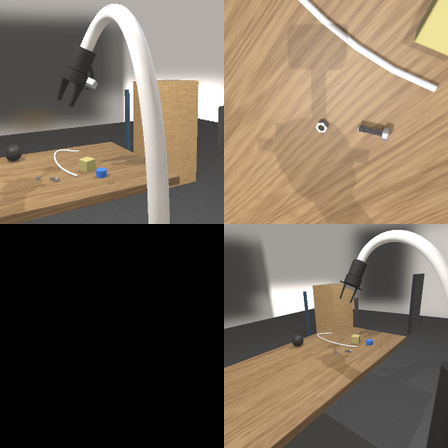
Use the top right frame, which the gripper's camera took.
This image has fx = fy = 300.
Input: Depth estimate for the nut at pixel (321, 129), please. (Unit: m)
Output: 0.377 metres.
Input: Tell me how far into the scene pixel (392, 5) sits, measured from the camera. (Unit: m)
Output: 0.293 metres from the camera.
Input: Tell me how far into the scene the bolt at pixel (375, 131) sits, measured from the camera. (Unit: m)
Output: The bolt at pixel (375, 131) sits about 0.351 metres away.
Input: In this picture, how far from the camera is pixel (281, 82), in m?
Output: The depth is 0.363 metres.
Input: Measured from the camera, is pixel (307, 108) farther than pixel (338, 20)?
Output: yes
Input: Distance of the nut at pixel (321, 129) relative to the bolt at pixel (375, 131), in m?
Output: Just about 0.067 metres.
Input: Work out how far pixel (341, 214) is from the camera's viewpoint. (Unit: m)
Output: Depth: 0.448 metres.
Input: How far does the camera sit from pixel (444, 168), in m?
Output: The camera is 0.363 metres from pixel (444, 168).
